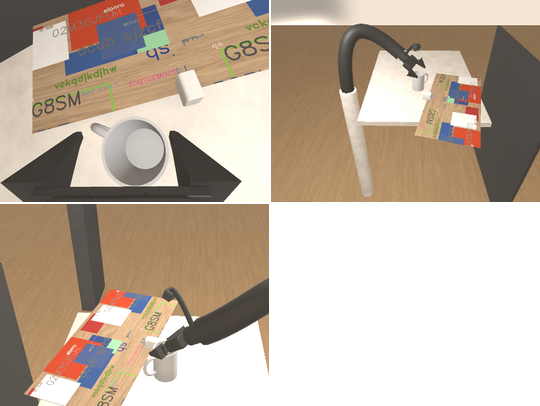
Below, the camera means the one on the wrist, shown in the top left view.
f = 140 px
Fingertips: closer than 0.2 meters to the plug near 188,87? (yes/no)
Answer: yes
